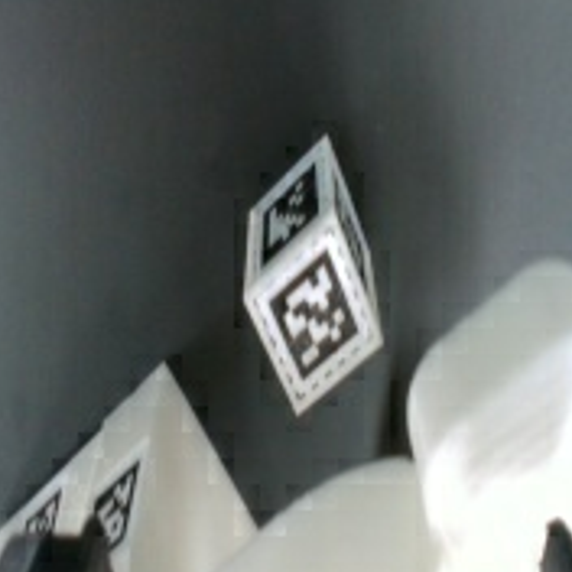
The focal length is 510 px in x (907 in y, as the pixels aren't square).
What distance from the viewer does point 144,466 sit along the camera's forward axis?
0.169 m

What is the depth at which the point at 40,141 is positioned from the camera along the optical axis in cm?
16.6

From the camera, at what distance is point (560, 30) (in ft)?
0.514

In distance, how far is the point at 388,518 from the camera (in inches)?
3.97

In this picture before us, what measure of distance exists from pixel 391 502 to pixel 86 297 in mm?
126

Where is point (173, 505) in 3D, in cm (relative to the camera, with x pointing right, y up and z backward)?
(-3.8, -4.2, -17.3)

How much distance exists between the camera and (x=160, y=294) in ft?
0.606

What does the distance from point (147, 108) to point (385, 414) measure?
0.110 m

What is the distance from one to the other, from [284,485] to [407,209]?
0.278ft

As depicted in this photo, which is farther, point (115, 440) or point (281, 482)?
point (281, 482)

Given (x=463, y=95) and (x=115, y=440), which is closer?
(x=463, y=95)

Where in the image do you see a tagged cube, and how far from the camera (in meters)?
(313, 281), 0.148 meters

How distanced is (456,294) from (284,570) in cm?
10.3

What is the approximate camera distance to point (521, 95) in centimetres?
16.3

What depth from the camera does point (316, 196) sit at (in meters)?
0.152

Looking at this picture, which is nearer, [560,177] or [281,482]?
[560,177]

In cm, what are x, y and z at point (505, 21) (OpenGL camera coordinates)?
(6.6, 4.5, -15.6)

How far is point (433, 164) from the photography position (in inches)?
6.68
